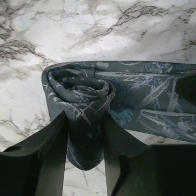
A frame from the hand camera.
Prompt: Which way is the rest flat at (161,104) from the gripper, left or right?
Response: right

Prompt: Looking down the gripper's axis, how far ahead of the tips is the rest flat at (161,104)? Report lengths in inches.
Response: 0.5 inches

